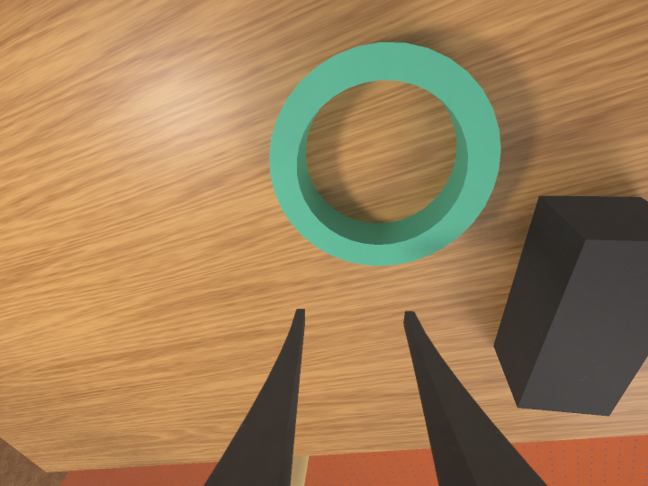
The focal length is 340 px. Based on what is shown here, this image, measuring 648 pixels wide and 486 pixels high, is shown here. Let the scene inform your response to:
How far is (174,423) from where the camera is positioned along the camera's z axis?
0.331 meters

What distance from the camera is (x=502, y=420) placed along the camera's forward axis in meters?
0.266

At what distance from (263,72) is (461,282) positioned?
0.524ft

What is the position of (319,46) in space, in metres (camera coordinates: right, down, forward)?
(-0.002, -0.088, 0.152)

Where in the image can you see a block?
[578,305]

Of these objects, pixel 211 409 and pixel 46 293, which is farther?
pixel 211 409

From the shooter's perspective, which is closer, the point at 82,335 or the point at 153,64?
the point at 153,64

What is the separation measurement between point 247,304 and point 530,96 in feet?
0.663

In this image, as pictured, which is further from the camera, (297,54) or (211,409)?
(211,409)

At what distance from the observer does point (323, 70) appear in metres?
0.135

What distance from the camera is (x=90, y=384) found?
0.316 metres

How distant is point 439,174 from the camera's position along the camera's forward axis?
174mm

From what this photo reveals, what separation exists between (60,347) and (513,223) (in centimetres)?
36.2

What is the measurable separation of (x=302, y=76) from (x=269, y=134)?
0.033 m

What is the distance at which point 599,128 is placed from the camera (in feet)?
0.506

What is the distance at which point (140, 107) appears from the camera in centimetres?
17.7

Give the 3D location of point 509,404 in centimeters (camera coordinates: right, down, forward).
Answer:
(14.0, 12.2, 25.5)

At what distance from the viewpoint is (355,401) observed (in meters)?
0.277
